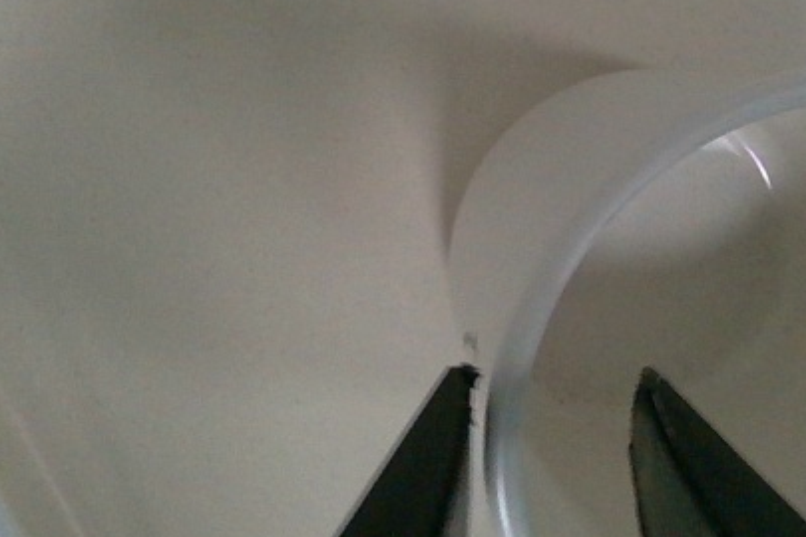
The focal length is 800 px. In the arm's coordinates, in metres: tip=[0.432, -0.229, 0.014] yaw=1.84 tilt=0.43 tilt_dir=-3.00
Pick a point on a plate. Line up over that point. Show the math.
Plate: pixel (128, 4)
Where the gripper would land: (534, 359)
Gap right in the image ≈ -0.075 m
Gap up in the image ≈ 0.053 m
Image right, in the arm's axes = (cos(yaw), sin(yaw)) = (cos(1.84), sin(1.84)) = (-0.266, 0.964)
Image up, in the arm's axes = (-sin(yaw), cos(yaw)) = (-0.964, -0.266)
Move = gap right × image right + gap up × image up = -0.075 × (-0.266, 0.964) + 0.053 × (-0.964, -0.266) = (-0.031, -0.086) m
Goal = tip + move = (0.432, -0.229) + (-0.031, -0.086) = (0.401, -0.315) m
Distance to move = √((-0.031)² + (-0.086)²) = 0.091 m
Lined up to begin with (within 0.02 m)? 0.091 ≥ 0.02, so no
